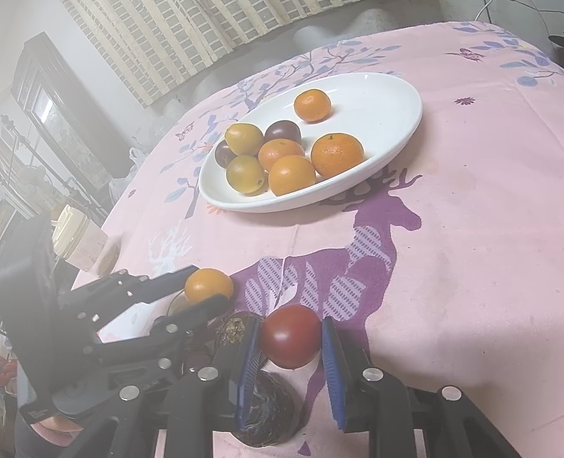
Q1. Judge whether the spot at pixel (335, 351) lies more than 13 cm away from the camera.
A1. nope

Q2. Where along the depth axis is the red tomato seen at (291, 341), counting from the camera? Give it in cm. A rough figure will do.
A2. approx. 10 cm

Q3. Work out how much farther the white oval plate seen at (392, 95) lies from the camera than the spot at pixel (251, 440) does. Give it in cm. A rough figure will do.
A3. approx. 15 cm

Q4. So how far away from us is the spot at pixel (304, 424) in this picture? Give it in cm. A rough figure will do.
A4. approx. 12 cm

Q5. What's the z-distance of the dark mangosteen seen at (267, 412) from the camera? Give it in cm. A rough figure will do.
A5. approx. 11 cm

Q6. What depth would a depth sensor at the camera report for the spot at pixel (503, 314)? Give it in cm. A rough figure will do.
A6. approx. 10 cm

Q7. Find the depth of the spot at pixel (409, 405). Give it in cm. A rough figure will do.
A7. approx. 5 cm

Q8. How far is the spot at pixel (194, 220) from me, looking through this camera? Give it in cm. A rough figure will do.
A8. approx. 30 cm

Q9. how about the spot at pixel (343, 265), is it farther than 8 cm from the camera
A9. yep

